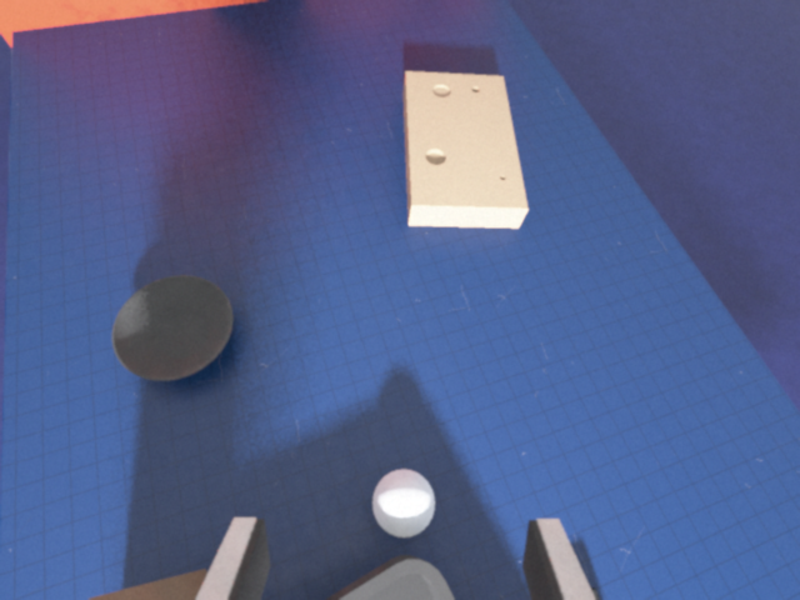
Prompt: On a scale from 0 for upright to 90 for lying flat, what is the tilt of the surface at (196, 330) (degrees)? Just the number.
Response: 90

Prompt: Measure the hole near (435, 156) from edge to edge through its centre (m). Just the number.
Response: 0.02

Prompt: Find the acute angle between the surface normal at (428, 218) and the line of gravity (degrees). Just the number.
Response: 90

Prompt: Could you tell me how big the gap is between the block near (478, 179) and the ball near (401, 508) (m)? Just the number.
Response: 0.23

